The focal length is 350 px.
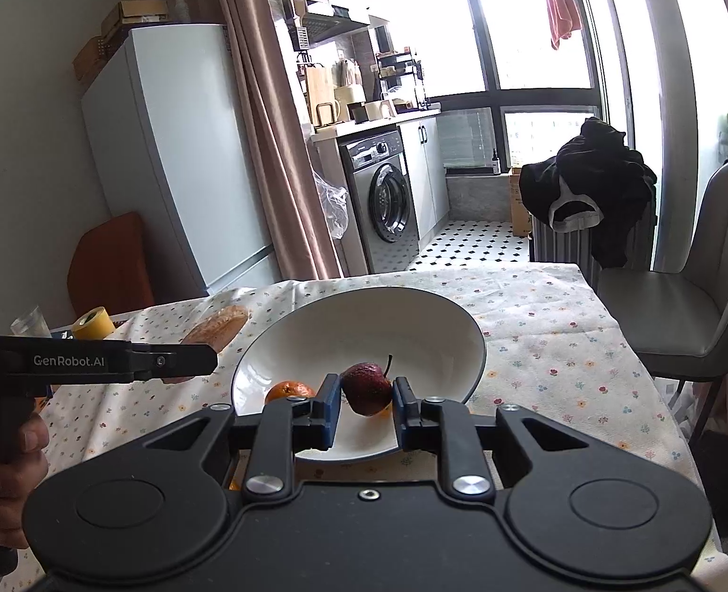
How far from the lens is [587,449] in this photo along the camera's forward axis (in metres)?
0.06

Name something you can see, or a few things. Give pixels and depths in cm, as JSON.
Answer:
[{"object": "dark red apple-like fruit", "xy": [367, 388], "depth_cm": 12.5}]

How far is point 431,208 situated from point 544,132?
3.507 ft

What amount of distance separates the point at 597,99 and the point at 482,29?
95.1 cm

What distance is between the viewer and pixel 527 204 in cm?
99.7

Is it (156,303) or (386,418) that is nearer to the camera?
(386,418)

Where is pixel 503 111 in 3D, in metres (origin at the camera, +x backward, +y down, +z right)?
(-2.195, -1.361, 1.026)

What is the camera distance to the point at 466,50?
2.08 m

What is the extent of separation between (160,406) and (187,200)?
783 millimetres

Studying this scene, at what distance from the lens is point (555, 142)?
7.027 ft

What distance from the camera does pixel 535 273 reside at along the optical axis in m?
0.39

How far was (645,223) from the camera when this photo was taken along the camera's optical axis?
804 mm

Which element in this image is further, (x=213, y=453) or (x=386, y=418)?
(x=386, y=418)

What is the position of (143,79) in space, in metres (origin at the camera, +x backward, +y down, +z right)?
(-0.700, -0.605, -0.620)

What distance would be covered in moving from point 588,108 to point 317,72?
1833mm

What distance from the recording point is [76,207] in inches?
38.93

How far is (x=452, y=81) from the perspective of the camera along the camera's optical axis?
2283 mm

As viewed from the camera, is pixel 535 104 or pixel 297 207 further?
pixel 535 104
